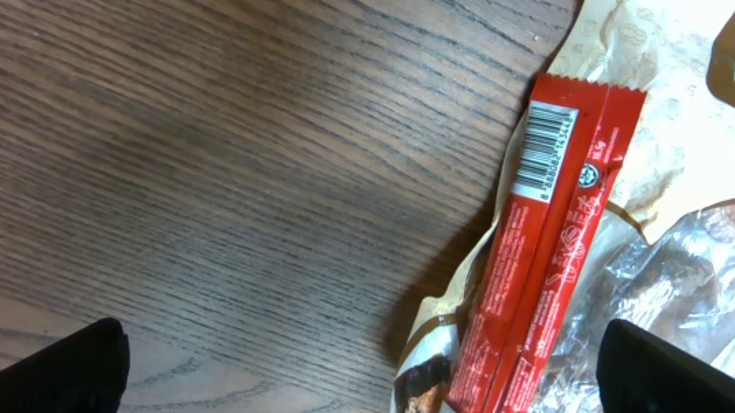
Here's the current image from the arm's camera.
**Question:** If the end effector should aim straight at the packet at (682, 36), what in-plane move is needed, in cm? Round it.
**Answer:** right 10 centimeters / up 5 centimeters

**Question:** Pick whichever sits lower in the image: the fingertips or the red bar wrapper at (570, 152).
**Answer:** the fingertips

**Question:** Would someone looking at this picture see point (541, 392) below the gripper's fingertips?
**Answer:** yes

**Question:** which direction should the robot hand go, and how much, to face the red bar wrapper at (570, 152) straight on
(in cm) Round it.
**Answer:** right 7 centimeters / up 2 centimeters

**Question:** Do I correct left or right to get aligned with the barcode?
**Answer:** right

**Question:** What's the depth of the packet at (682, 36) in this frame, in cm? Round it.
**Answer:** roughly 14 centimeters

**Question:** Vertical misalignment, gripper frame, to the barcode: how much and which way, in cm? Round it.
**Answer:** up 3 centimeters

